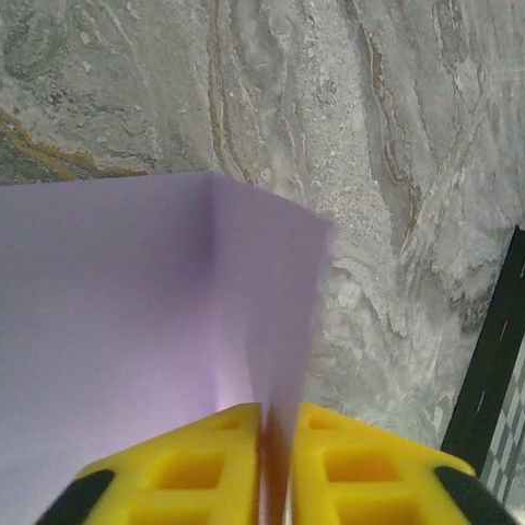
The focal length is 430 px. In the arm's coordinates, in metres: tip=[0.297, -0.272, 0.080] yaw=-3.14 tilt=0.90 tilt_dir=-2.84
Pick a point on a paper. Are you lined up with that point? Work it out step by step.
Paper: at (72, 317)
Spot straight below the gripper: (119, 350)
Gap right in the picture ≈ -0.013 m
Gap up in the picture ≈ 0.013 m
Picture right, in the arm's axes = (cos(yaw), sin(yaw)) = (cos(-3.14), sin(-3.14)) = (-1.000, -0.002)
Picture up, in the arm's axes = (-sin(yaw), cos(yaw)) = (0.002, -1.000)
Move = gap right · picture right + gap up · picture up = -0.013 · (-1.000, -0.002) + 0.013 · (0.002, -1.000) = (0.013, -0.013) m
Target = tip + move = (0.297, -0.272) + (0.013, -0.013) = (0.310, -0.285) m
Distance to move = √(0.013² + (-0.013)²) = 0.018 m
Lined up (within 0.02 m)? 0.018 < 0.02, so yes
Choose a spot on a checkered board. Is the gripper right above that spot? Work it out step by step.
Checkered board: at (504, 361)
Spot straight below the gripper: (119, 350)
Gap right in the picture ≈ 0.400 m
Gap up in the picture ≈ -0.139 m
Picture right, in the arm's axes = (cos(yaw), sin(yaw)) = (cos(-3.14), sin(-3.14)) = (-1.000, -0.002)
Picture up, in the arm's axes = (-sin(yaw), cos(yaw)) = (0.002, -1.000)
Move = gap right · picture right + gap up · picture up = 0.400 · (-1.000, -0.002) + (-0.139) · (0.002, -1.000) = (-0.400, 0.138) m
Target = tip + move = (0.297, -0.272) + (-0.400, 0.138) = (-0.103, -0.134) m
Distance to move = √((-0.400)² + 0.138²) = 0.423 m
Lined up (within 0.02 m)? 0.423 ≥ 0.02, so no
